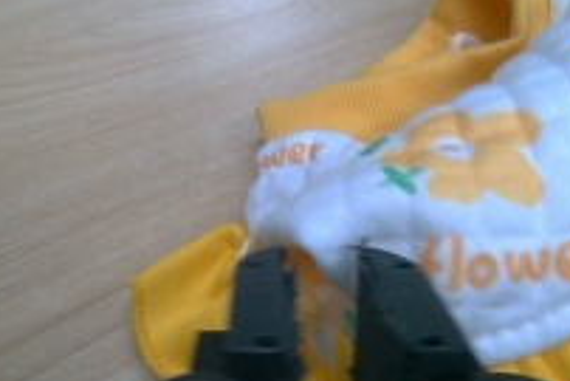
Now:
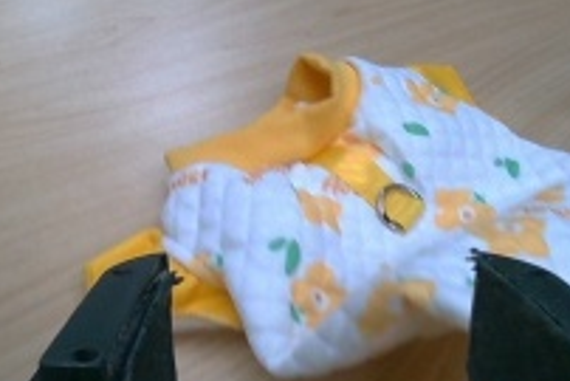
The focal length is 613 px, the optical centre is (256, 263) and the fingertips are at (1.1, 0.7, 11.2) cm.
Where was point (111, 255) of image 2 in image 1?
[170, 268]
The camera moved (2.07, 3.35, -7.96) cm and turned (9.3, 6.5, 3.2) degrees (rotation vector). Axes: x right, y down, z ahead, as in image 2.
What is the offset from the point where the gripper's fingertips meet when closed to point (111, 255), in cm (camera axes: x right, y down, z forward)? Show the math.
In image 1: (170, 268)
Lens distortion: small
Corrected for the turn = (170, 268) rotated by (-9.3, -6.5, -3.2) degrees = (99, 377)
Shift in y = 377 − 255 = 122 px
Pixels from centre = 377 − 263 = 114 px
Depth = (focal length × move down − pixels from centre × move ahead) ÷ shift = (613 × 3.35 − 114 × (-7.96)) ÷ 122 = (2053.55 − (-907.44)) ÷ 122 = 2960.99 ÷ 122 = 24.3 cm
Right of the camera = (x − centre x) × depth ÷ focal length = (111 − 256) × 24.3 ÷ 613 = -5.7 cm
Down from the camera = (y − centre y) × depth ÷ focal length = (255 − 263) × 24.3 ÷ 613 = -0.3 cm
From the fingertips = (right, down, depth) − fingertips = (-5.7, -0.3, 24.3) − (1.1, 0.7, 11.2) = (-6.8, -1.0, 13.1) cm
Is that point where the fingertips would close? no
